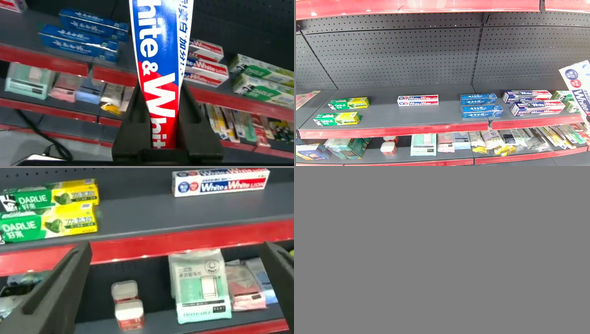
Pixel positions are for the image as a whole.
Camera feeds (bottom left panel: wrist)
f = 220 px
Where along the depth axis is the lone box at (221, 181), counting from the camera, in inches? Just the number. 18.7
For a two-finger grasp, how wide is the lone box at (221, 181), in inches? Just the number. 2.1
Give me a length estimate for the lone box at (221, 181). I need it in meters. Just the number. 0.210
